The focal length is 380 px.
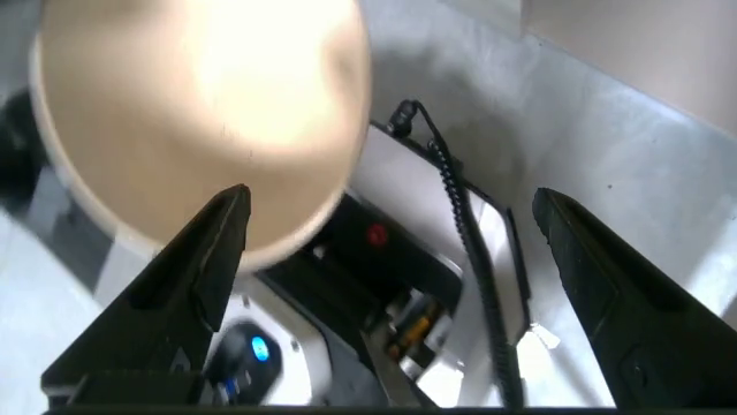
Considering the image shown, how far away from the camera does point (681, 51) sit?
0.467 metres

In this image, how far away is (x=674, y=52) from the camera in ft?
1.540

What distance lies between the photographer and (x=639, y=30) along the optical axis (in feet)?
1.567

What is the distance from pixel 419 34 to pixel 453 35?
61mm

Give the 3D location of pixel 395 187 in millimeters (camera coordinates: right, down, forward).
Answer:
(38, -26, 499)

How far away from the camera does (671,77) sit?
47.6 centimetres

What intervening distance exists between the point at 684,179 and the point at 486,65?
1.163ft

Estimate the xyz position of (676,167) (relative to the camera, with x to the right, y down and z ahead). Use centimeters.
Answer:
(47.7, -6.1, 57.7)

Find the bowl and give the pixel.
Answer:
[197,115]

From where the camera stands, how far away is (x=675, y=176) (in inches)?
22.81

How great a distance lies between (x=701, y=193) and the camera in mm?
570

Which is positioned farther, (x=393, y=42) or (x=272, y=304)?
(x=393, y=42)

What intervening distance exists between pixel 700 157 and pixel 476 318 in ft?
1.405

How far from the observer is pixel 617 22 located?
0.485m

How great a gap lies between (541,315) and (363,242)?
391mm

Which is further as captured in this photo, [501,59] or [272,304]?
[501,59]

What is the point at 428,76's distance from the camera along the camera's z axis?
2.282ft
